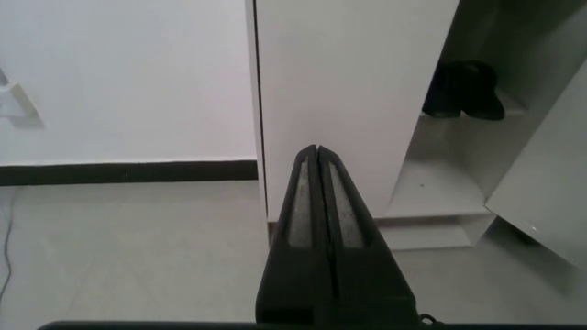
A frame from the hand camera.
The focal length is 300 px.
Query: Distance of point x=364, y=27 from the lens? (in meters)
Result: 0.417 m
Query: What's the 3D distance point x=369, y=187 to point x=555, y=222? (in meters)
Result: 0.386 m
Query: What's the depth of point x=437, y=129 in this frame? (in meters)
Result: 0.920 m
